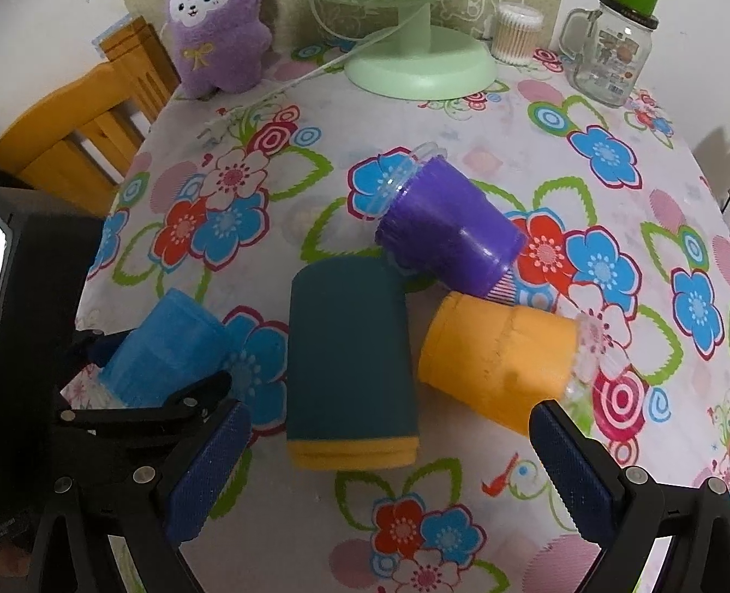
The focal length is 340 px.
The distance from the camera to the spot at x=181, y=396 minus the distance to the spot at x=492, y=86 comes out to -6.1 inches.
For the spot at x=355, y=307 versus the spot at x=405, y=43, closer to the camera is the spot at x=355, y=307.
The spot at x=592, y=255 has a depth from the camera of 8.4 inches.
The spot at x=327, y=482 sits 7.1 inches from the camera.
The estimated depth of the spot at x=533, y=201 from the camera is 9.3 inches.
